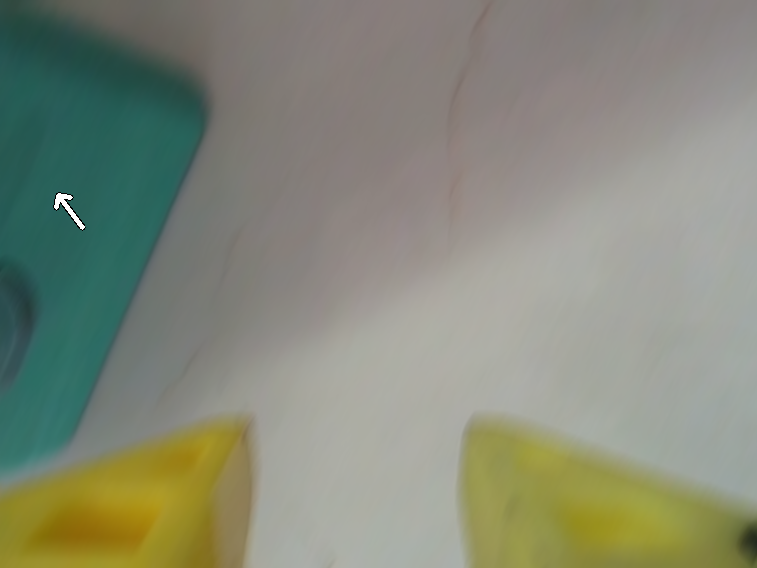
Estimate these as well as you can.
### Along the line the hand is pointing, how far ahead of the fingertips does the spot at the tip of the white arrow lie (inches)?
About 6.3 inches.

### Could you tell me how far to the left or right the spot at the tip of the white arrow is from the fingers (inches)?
4.4 inches left.

